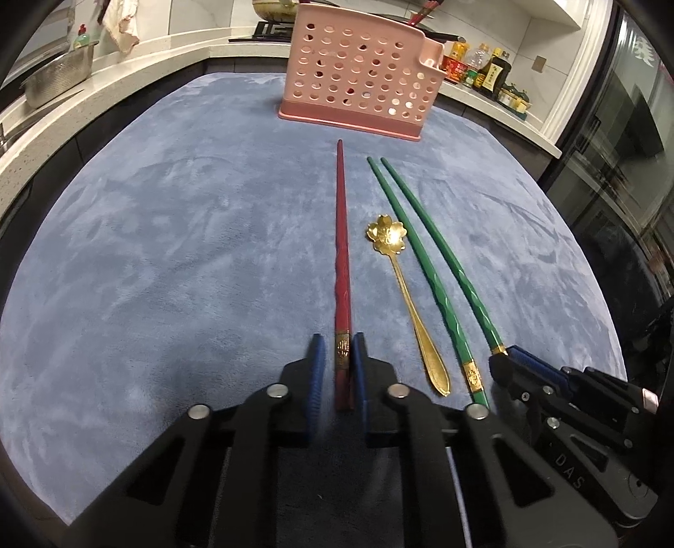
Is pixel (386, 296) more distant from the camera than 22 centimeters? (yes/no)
No.
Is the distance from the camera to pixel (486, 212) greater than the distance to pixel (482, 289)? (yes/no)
Yes.
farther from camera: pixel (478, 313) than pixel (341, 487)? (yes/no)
Yes.
